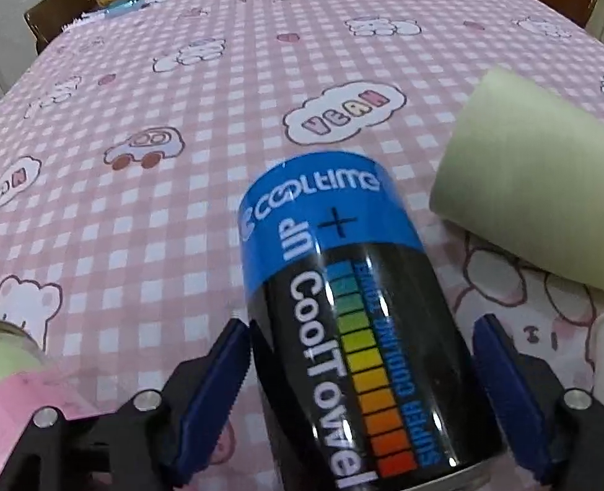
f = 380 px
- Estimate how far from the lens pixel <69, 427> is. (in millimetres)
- It's about 71 millimetres away.
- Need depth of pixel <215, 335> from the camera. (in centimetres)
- It's 16.4 centimetres away.
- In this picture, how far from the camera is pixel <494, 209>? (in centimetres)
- It's 13.8 centimetres away.
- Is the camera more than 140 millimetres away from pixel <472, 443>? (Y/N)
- N
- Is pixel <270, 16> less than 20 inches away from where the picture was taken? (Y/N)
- Y
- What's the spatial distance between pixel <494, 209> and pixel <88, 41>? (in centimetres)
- Just about 58.6 centimetres.
